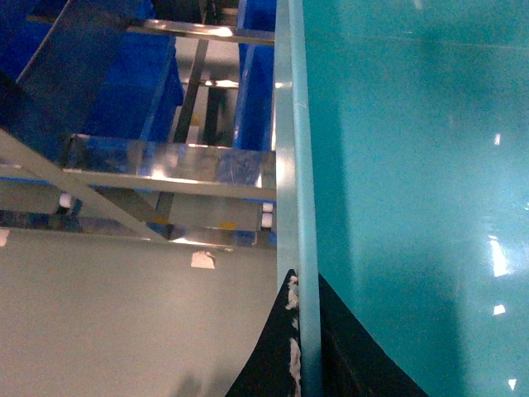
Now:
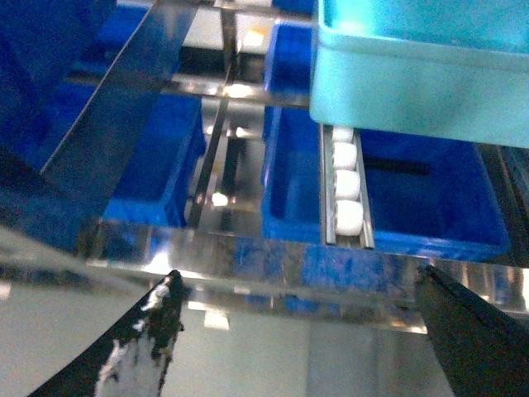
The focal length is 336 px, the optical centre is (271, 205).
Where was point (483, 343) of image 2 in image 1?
on the gripper
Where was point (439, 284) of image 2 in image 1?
on the gripper
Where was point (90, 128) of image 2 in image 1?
[57, 52]
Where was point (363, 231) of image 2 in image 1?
hidden
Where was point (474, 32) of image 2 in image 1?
out of view
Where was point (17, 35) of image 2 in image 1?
out of view
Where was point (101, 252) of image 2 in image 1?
[76, 161]
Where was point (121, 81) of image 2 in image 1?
[84, 12]
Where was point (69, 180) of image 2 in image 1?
[41, 95]
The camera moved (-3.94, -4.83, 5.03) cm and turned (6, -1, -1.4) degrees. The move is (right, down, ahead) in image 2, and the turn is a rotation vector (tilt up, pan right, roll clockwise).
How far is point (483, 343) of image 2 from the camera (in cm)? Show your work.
In image 1: it moves with the camera, so can't triangulate
Depth by eye ≈ 7.5 cm
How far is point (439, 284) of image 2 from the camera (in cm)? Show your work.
In image 1: it moves with the camera, so can't triangulate
Depth by eye ≈ 9.1 cm
